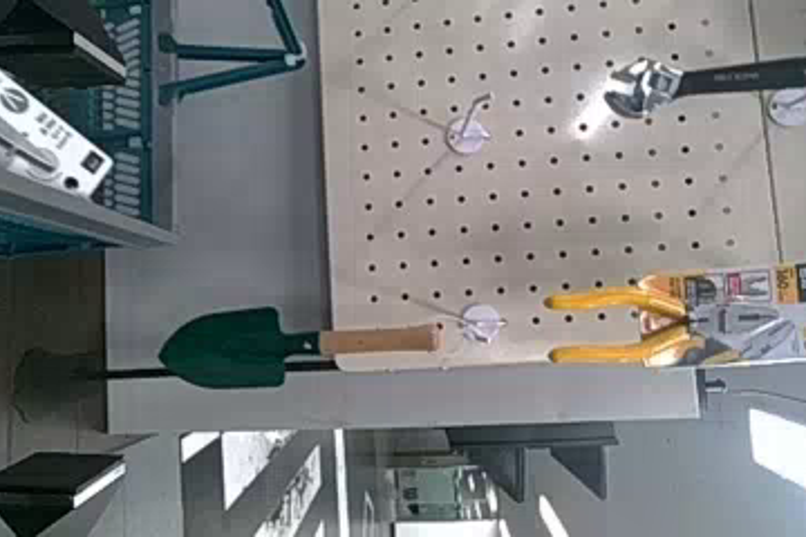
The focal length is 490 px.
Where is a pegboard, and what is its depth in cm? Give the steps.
Location: (601, 198)
Opposite edges: (329, 186), (767, 166)
Span in pixels = √((767 - 329)² + (186 - 166)²) = 438 px
True span ≈ 39.4 cm
Distance from the camera = focal length · true span / span in pixels = 490 · 39.4 / 438 = 44.1 cm
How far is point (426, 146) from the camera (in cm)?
45.8
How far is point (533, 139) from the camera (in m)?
0.45
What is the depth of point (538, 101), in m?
0.45
